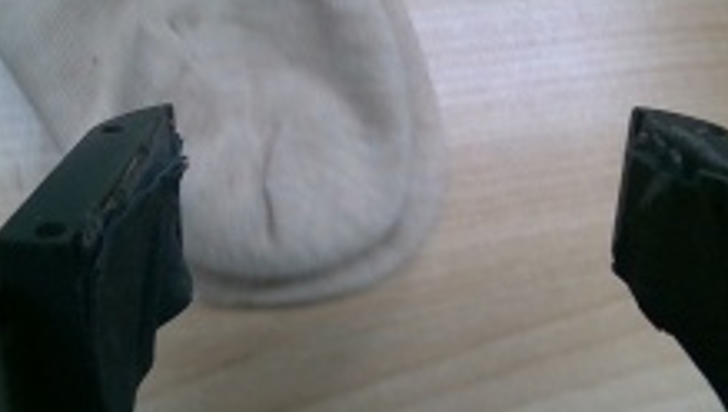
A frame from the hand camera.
Please tell me the depth of pixel <51, 44> as seen from the camera. [inches]
5.8 inches

the depth at the small cream sock located at <241, 81>, in inches?
6.3 inches

Work out how far pixel <696, 38> is from the camera's viewpoint. [inches]
7.3 inches

